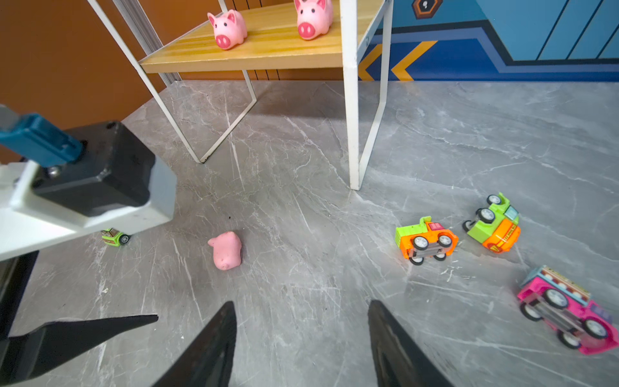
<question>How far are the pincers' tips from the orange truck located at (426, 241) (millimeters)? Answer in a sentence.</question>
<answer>Right now, the orange truck located at (426, 241) is 161 mm from the gripper tips.</answer>
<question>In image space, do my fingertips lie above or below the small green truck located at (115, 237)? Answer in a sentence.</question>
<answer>In the picture, the fingertips are below the small green truck located at (115, 237).</answer>
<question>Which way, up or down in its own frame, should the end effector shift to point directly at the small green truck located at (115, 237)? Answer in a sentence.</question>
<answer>For pointing at the small green truck located at (115, 237), the required vertical shift in gripper coordinates is down.</answer>
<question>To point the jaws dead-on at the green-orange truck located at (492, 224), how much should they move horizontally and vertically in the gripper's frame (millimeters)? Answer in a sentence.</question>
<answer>The in-plane displacement from the gripper axis to the green-orange truck located at (492, 224) amounts to 184 mm right and 36 mm down.</answer>
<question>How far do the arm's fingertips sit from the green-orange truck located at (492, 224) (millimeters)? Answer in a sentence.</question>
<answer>Right now, the green-orange truck located at (492, 224) is 216 mm from the gripper tips.</answer>
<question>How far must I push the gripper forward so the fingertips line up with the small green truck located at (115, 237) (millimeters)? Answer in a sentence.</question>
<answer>To be level with the small green truck located at (115, 237), the gripper must still advance 180 mm.</answer>
